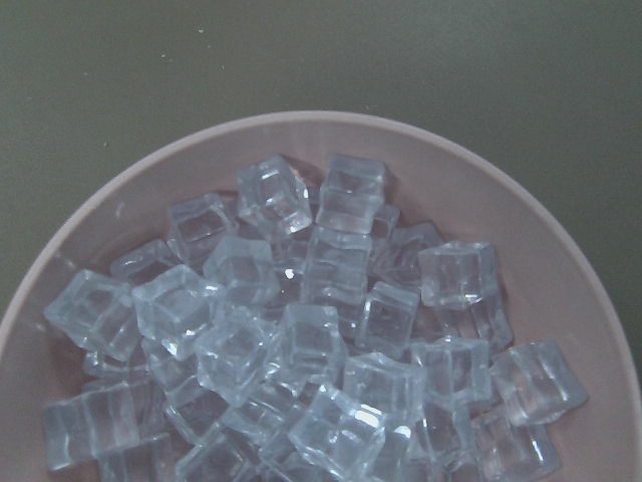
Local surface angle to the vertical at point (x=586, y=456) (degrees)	23
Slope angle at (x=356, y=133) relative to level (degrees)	75
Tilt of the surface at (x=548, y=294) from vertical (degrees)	20
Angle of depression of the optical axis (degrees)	81
